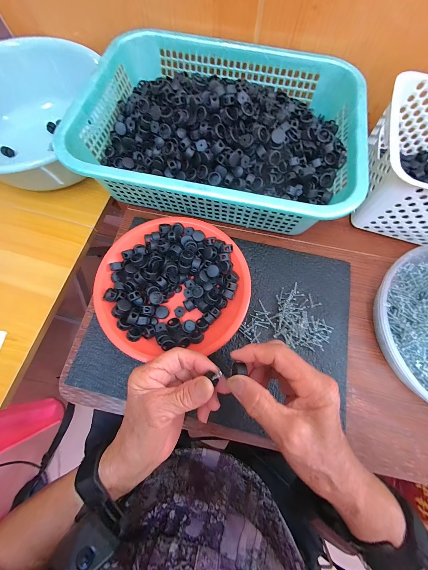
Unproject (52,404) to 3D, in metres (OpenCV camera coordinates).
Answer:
(-0.539, 0.398, 0.726)

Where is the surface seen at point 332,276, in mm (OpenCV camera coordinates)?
(174, -13, 320)

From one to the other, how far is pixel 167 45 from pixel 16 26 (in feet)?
0.97

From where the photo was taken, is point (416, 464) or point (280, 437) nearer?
point (280, 437)

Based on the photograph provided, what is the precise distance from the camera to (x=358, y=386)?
0.939 ft

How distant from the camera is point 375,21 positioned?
31.1 cm

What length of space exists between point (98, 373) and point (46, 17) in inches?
24.07

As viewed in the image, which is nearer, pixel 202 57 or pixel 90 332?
pixel 90 332

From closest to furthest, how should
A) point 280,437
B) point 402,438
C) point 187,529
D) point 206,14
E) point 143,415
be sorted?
point 280,437
point 143,415
point 187,529
point 402,438
point 206,14

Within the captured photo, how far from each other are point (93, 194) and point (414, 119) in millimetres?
598

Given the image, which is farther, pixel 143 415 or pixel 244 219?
pixel 244 219

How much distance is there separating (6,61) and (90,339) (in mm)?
506

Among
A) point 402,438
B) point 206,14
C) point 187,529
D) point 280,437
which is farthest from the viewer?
point 206,14

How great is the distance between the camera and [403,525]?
0.517 ft

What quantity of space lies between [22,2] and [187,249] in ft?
1.73

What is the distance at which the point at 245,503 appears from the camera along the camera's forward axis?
283mm

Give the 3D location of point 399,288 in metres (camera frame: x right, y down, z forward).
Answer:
(0.270, 0.005, 0.318)

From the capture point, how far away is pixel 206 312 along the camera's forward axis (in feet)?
0.92

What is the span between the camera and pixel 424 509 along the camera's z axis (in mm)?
323

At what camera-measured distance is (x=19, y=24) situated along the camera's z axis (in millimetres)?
393

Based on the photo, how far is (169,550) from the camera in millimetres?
208

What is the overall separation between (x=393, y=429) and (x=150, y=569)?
0.30 metres

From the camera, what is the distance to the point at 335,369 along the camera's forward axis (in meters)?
0.28
